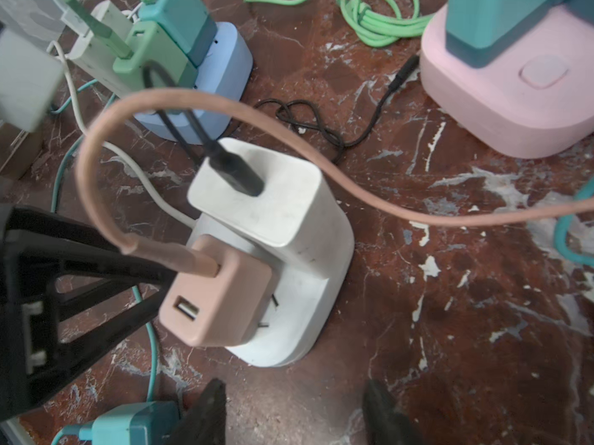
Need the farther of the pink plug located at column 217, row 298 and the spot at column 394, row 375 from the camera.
The spot at column 394, row 375.
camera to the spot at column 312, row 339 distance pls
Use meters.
0.157 metres.
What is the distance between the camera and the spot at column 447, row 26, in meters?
0.146 metres.
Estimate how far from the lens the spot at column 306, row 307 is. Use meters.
0.145 metres.
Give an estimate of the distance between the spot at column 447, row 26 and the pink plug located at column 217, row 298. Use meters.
0.163 metres.
